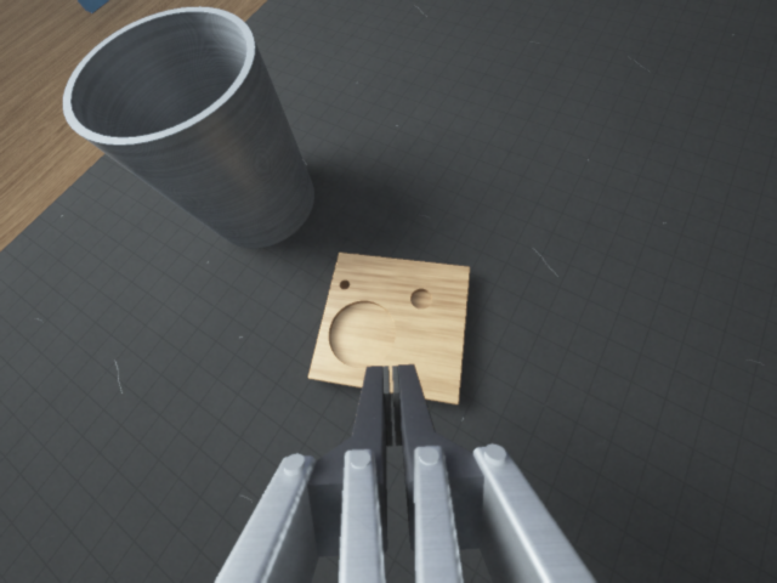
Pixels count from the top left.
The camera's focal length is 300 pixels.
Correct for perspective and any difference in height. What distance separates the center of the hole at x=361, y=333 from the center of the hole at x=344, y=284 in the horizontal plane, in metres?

0.03 m

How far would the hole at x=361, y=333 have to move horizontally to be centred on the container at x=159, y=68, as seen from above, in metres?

0.14 m

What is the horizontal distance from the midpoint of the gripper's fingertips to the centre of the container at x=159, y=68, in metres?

0.18 m

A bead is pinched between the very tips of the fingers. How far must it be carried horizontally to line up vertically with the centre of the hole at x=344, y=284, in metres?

0.08 m

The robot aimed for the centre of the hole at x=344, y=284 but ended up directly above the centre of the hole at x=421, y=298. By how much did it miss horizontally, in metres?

0.05 m

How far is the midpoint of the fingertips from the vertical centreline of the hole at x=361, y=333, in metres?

0.04 m

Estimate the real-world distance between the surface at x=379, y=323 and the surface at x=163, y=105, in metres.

0.19 m

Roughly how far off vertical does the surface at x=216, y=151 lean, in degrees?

2 deg

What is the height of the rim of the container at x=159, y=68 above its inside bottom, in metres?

0.10 m

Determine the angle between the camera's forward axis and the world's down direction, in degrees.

21 deg

